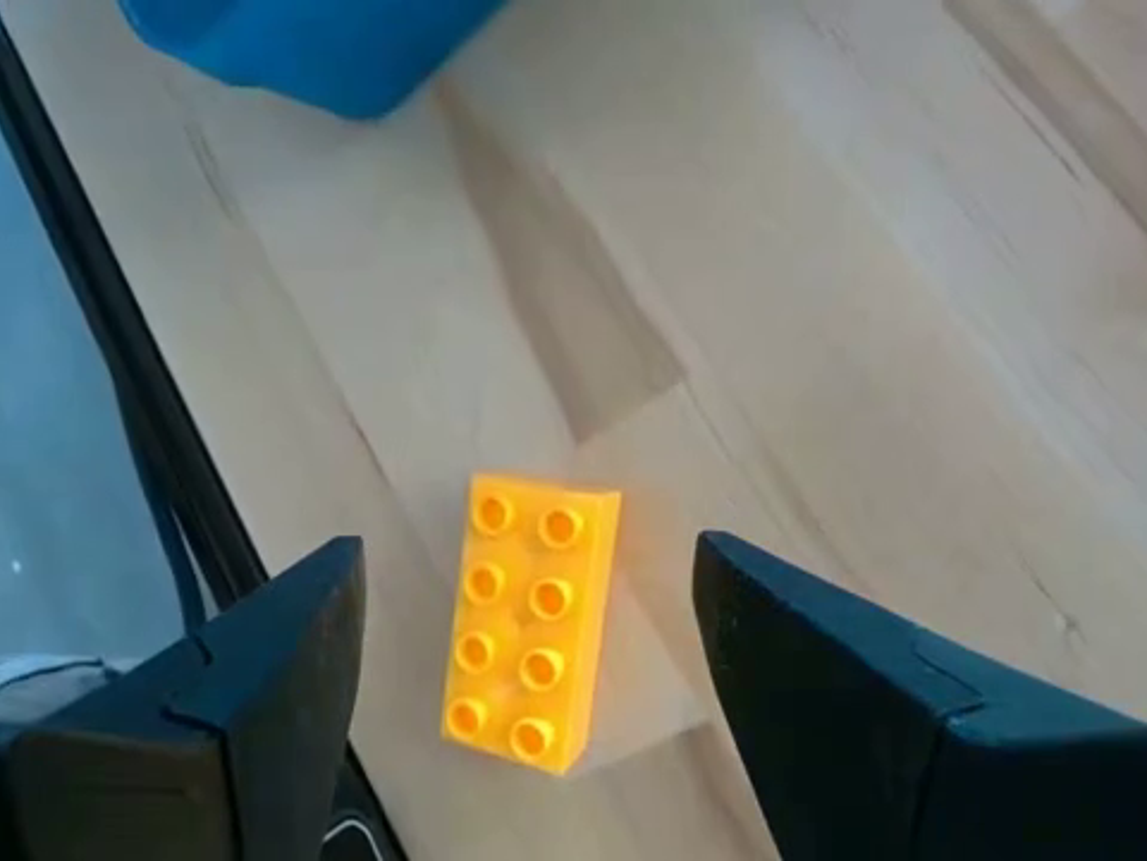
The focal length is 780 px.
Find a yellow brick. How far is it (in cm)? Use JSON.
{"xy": [541, 527], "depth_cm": 16.9}
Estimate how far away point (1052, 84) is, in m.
0.149
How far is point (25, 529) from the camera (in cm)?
27.3
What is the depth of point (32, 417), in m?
0.271
